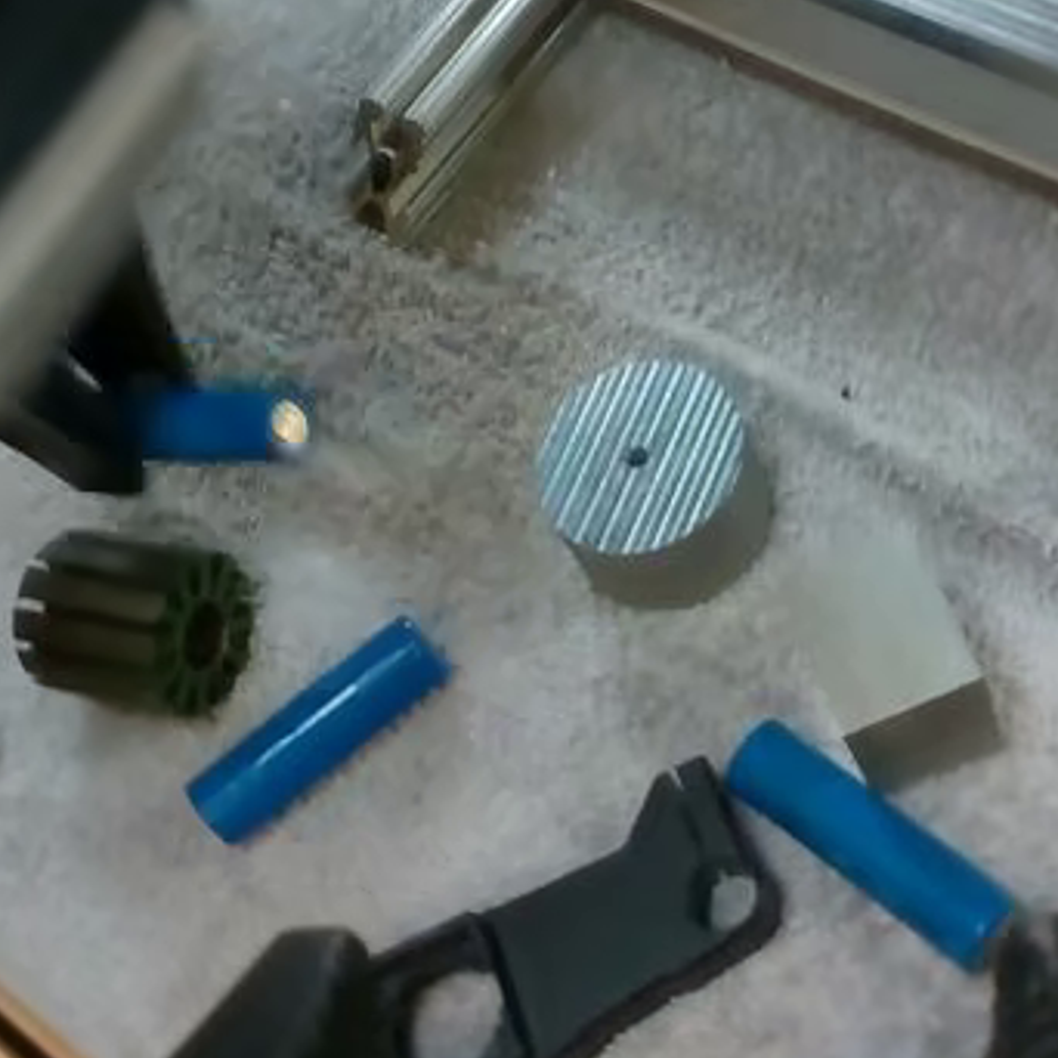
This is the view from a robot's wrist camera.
Question: If the photo were cut along a vertical line running between the small metal block at pixel (648,474) and the blue cylinder at pixel (394,669), which piece would hold the small metal block at pixel (648,474), the left or right one?
Answer: right

Question: If the blue cylinder at pixel (394,669) drifted to the left in the image and the small metal block at pixel (648,474) didn't move, would the two get closer horizontally?
Answer: no

Question: With a dark bar growing down from the image's top, would the dark bracket at pixel (629,932) stay uncovered longer than the blue cylinder at pixel (394,669)?
Answer: yes

